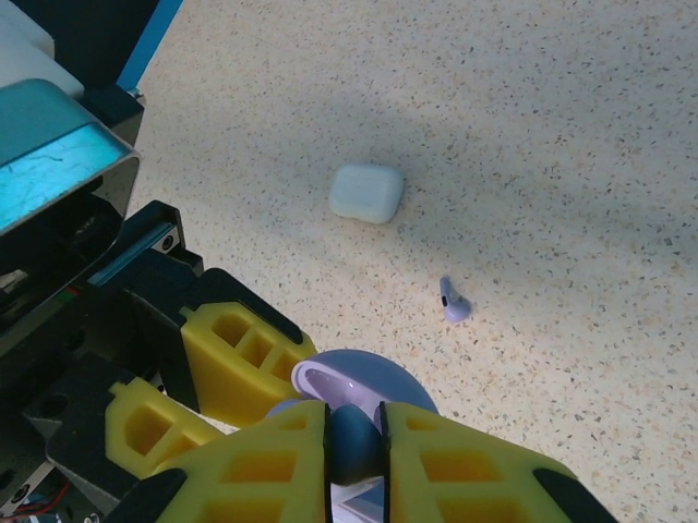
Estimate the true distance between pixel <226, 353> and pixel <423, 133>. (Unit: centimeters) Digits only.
26.5

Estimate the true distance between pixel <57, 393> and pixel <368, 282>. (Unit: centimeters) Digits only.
24.0

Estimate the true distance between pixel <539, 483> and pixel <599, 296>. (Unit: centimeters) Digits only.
23.1

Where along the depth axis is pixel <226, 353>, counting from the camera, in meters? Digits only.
0.128

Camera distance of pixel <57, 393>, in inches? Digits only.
4.2

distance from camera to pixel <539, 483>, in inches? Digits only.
2.3

